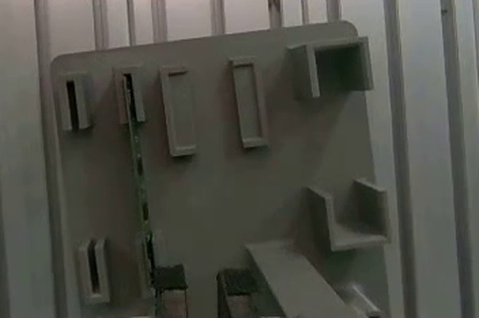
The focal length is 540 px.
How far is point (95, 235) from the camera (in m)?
0.356
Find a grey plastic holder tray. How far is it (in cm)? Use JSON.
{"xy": [253, 117], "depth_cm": 34.9}
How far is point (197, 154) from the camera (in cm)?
35.7
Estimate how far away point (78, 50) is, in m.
0.364
